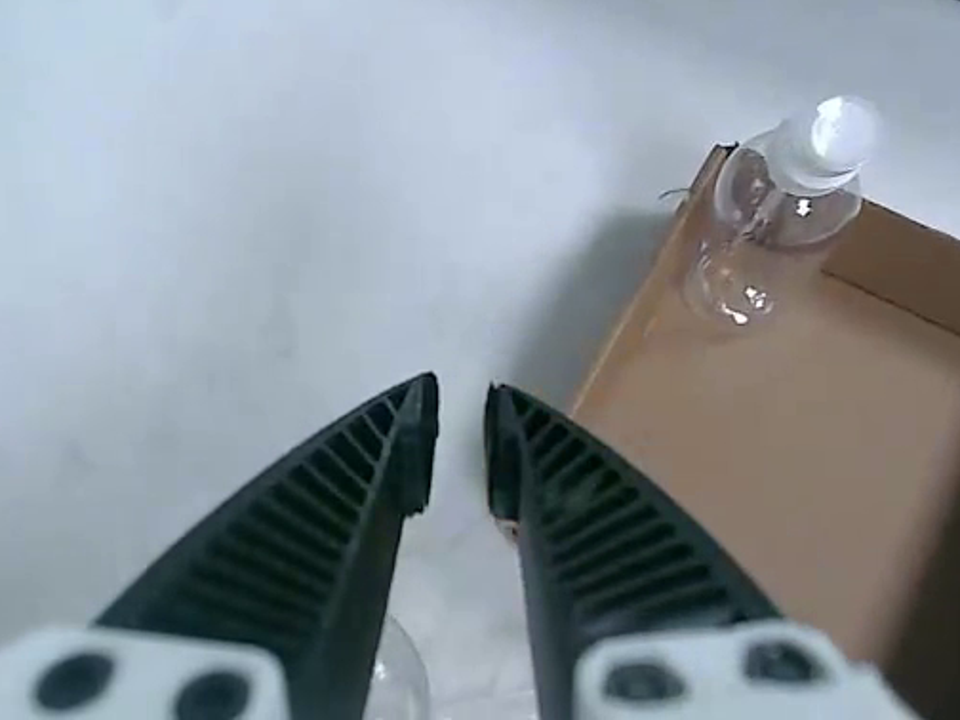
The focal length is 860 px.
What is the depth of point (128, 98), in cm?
37.3
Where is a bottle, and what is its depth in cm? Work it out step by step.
Position in the image: (789, 195)
Opposite edges: (724, 167), (833, 241)
Apparent size = √((833 - 724)² + (241 - 167)²) = 132 px
Actual size ≈ 3.9 cm
Distance from the camera = focal length × actual size / apparent size = 860 × 3.9 / 132 = 25.4 cm
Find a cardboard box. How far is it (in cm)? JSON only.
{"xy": [882, 448], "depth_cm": 30.0}
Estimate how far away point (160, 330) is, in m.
0.334
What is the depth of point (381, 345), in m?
0.327
